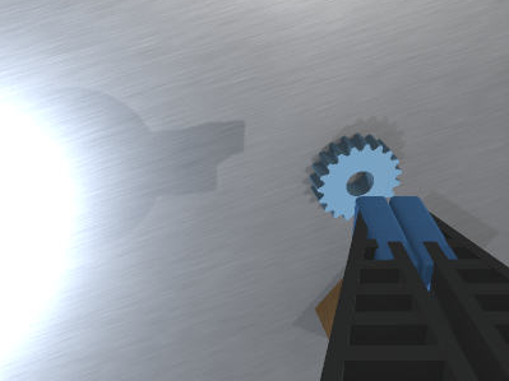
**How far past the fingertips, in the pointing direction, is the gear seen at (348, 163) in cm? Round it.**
~7 cm.

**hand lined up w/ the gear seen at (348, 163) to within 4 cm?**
Yes.

